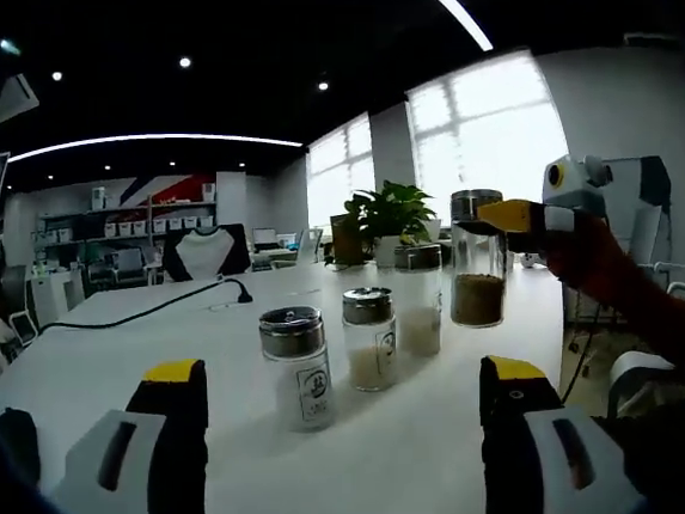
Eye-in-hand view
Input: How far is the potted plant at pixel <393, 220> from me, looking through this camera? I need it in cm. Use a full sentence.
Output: The range from the camera to the potted plant at pixel <393, 220> is 99.4 centimetres.
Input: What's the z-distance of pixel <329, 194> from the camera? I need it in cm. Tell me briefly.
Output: The depth at pixel <329, 194> is 398.6 centimetres.
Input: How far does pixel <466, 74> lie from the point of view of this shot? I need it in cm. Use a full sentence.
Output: The distance between the camera and pixel <466, 74> comes out to 193.9 centimetres.
